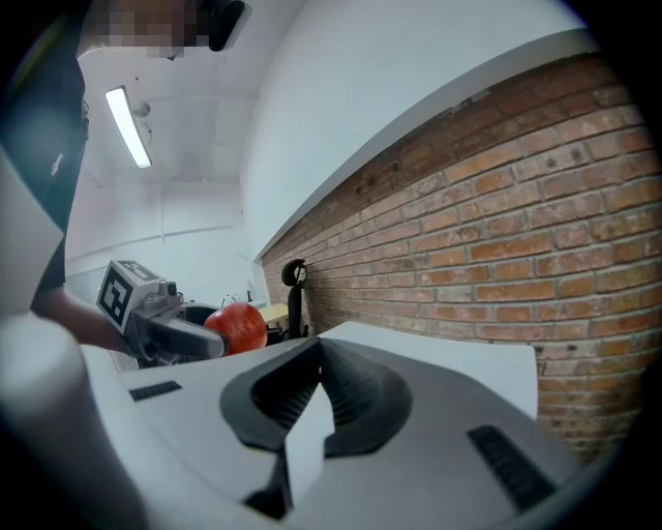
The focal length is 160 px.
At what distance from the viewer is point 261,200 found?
53.70 inches

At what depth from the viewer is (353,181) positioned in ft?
2.086

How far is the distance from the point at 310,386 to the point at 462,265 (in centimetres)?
48.2

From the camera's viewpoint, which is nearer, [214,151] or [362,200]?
[362,200]

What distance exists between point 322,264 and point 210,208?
2.361 metres

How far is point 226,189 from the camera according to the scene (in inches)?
89.14

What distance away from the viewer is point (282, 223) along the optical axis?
100.4 centimetres

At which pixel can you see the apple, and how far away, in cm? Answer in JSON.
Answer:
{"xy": [239, 326], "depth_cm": 15.6}

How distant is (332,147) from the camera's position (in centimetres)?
50.9

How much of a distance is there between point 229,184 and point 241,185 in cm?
30.4

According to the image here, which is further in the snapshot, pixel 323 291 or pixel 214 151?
pixel 214 151

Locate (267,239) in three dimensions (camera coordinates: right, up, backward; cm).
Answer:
(-56.1, 23.0, -137.1)

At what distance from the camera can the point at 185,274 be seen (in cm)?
178.7

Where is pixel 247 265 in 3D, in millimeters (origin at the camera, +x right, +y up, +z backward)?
(-1277, -12, -2314)

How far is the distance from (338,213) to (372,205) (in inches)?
8.25

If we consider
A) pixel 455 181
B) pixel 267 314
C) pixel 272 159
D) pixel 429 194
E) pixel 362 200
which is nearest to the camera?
pixel 455 181

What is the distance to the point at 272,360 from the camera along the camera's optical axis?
72 millimetres

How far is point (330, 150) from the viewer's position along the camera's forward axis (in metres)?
0.522
